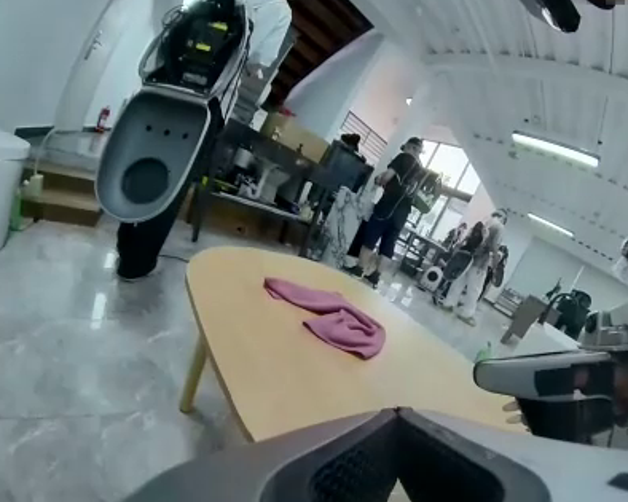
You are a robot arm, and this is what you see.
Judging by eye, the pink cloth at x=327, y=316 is 0.38 m from the camera.
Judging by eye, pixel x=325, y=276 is 0.63 m from the camera.
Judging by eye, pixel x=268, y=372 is 0.24 m from the camera.
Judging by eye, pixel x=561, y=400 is 0.09 m from the camera.
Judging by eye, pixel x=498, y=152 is 3.44 m from the camera.
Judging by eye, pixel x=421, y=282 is 3.63 m from the camera.
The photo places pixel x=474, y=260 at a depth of 2.56 m.
